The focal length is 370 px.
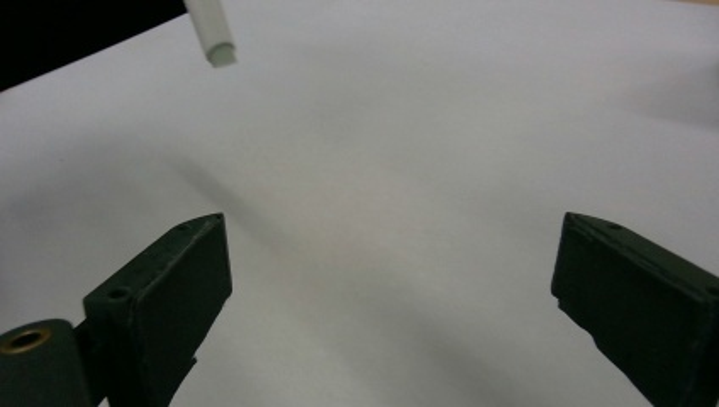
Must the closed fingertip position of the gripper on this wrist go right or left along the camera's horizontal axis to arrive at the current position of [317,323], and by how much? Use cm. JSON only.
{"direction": "left", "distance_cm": 2.7}

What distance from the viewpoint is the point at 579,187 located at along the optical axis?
7.44 inches

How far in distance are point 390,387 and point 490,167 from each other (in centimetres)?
13.1

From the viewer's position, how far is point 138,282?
6.3cm

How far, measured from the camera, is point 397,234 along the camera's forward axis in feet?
0.62

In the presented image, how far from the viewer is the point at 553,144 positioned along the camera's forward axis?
213 mm

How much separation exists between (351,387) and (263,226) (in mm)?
101

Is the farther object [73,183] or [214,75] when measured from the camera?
[214,75]

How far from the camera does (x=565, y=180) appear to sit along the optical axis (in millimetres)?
193

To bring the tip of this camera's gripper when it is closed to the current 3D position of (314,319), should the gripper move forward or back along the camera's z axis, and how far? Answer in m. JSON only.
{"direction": "forward", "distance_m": 0.052}

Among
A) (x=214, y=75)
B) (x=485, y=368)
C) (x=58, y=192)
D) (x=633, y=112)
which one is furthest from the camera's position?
(x=214, y=75)

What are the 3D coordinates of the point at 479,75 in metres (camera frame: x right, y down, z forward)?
(0.090, -0.097, 0.274)

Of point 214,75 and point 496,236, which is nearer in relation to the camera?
point 496,236

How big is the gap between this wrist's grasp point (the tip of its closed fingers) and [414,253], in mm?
71

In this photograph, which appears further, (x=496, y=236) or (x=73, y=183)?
(x=73, y=183)

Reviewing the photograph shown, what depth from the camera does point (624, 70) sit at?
0.813 ft

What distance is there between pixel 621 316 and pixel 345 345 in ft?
0.34

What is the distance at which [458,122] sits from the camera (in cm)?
24.1

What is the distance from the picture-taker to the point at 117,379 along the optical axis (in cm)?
6.1

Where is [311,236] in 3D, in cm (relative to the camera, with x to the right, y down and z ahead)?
(-2.5, 1.7, 19.7)

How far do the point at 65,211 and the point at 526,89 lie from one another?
1.067 ft

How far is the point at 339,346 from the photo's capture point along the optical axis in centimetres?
15.4

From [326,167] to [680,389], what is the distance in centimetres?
19.3

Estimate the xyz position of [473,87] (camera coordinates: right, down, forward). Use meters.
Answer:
(0.083, -0.084, 0.264)

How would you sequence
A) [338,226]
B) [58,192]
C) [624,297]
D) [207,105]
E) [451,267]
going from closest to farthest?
[624,297] → [451,267] → [338,226] → [58,192] → [207,105]

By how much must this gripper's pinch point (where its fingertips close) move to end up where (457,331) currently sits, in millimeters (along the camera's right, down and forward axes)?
(31, 44, 38)

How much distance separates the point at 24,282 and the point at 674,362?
0.29 m
